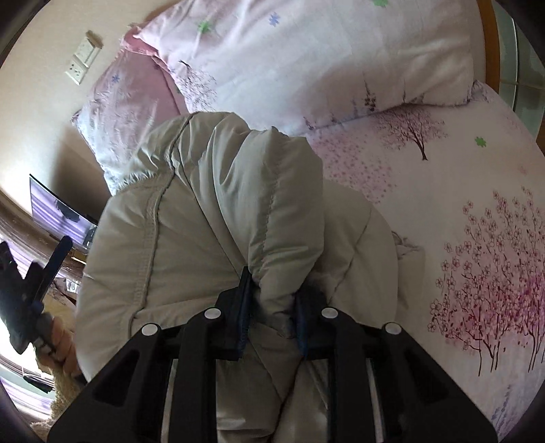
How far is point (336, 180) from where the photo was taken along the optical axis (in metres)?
0.255

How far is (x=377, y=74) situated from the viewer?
0.193 metres

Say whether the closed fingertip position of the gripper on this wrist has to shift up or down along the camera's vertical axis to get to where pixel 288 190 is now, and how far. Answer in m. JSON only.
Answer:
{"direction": "up", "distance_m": 0.052}

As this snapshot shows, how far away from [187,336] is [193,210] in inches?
4.10

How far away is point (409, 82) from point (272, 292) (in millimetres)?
304

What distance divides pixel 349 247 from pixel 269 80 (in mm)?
249

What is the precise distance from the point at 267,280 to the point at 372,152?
23.8 cm

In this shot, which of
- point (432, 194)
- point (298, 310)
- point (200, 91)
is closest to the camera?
point (298, 310)

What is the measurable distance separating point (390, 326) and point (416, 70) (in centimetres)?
29.8

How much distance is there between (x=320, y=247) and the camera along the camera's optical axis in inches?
3.96

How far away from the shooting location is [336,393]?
0.133 feet

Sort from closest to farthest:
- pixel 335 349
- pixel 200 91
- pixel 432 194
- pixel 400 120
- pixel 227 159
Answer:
pixel 335 349 < pixel 227 159 < pixel 432 194 < pixel 400 120 < pixel 200 91

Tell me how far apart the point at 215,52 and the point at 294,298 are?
1.094 feet

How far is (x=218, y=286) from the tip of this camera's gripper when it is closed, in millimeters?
36

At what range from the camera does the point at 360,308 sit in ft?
0.335

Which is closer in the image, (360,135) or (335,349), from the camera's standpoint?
(335,349)

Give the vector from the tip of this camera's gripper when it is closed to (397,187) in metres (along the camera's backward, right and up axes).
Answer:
(-0.081, 0.143, 0.078)

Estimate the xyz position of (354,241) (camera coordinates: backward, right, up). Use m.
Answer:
(-0.117, 0.048, -0.011)

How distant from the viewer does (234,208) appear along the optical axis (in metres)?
0.114

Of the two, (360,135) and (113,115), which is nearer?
(360,135)

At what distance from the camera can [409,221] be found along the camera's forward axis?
0.615 ft

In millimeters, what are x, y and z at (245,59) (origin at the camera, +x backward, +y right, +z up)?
(-226, -37, 226)

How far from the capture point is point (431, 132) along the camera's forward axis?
21.4 cm

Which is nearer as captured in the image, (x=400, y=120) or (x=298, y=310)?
(x=298, y=310)

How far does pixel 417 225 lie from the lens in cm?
18.1

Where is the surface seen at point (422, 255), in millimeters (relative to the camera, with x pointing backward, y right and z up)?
(-151, 134, -28)

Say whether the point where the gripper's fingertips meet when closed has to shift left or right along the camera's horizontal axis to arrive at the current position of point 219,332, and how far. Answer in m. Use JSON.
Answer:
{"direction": "left", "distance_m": 0.021}
